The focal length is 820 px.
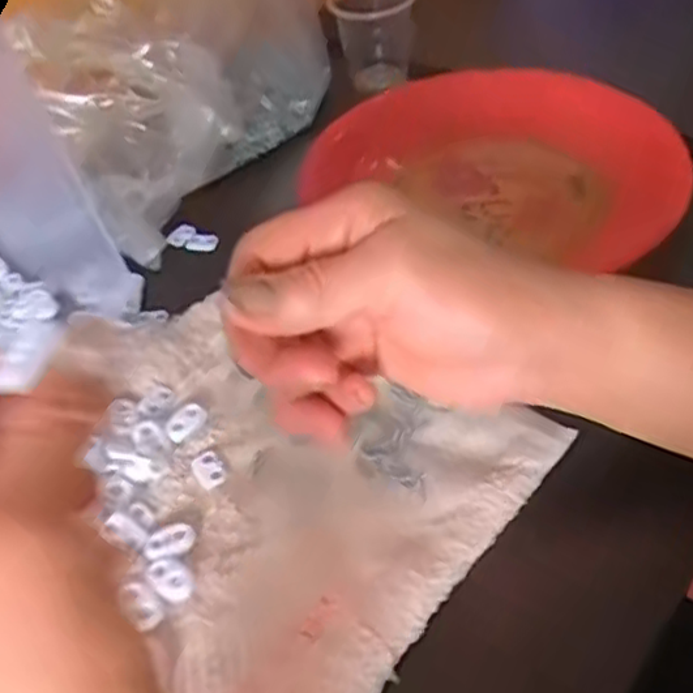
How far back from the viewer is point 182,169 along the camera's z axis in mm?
480

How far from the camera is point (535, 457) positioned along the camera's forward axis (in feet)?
1.192

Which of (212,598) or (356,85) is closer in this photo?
(212,598)

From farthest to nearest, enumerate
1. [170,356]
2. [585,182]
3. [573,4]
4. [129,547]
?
[573,4]
[585,182]
[170,356]
[129,547]

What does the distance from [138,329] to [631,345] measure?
0.267 m

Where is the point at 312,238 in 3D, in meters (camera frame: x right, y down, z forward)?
(-0.012, -0.039, 0.292)

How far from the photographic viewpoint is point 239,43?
0.557m

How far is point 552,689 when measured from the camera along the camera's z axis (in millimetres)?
483

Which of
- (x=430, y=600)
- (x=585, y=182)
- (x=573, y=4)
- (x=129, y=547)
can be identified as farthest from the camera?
(x=573, y=4)

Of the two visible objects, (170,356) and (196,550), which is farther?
(170,356)

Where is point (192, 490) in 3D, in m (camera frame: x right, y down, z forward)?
(-0.070, 0.065, 0.374)

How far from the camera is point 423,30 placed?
1.207 meters

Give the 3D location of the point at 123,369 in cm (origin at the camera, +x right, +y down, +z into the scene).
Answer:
(-11.4, 1.2, 42.0)

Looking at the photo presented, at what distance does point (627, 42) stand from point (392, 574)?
706mm

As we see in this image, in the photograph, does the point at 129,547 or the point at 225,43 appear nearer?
the point at 129,547

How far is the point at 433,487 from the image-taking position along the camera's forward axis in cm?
35.7

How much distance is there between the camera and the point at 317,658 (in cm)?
30.9

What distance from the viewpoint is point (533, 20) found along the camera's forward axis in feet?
3.000

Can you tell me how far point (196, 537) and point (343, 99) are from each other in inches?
14.81

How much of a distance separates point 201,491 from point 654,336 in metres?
0.206

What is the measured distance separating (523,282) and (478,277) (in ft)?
0.056

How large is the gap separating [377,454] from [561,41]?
0.698 meters

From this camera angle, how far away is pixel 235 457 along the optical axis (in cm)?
38.5
